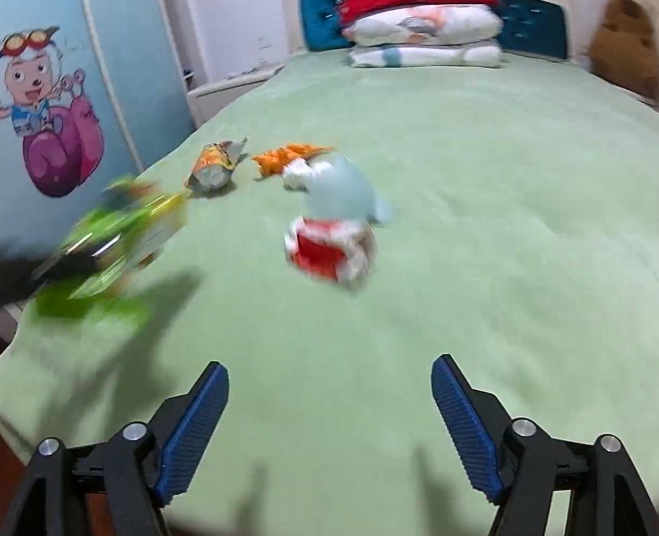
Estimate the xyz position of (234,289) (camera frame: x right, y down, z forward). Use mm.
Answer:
(-75, 17, 255)

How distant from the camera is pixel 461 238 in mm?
266

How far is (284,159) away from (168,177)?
218mm

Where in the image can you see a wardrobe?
[32,86]

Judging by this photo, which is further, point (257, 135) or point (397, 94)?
point (397, 94)

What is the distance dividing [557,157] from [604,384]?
37.6 cm

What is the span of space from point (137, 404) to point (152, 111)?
1.79 m

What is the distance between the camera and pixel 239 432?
0.17 meters

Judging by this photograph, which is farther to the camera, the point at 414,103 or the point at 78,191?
the point at 78,191

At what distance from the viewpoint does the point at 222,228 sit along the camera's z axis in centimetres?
33.0

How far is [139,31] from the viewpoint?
1208 millimetres

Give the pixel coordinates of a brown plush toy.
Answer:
(624,45)

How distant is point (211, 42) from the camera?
172.5 cm

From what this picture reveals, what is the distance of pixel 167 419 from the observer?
3.01 inches

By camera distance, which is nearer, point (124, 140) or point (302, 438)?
point (302, 438)

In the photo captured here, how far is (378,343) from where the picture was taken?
199 millimetres

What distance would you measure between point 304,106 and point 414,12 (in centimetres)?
84.9

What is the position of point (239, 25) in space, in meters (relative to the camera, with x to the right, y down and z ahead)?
(-0.575, -1.561, 1.641)

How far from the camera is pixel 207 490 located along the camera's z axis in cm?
14.4
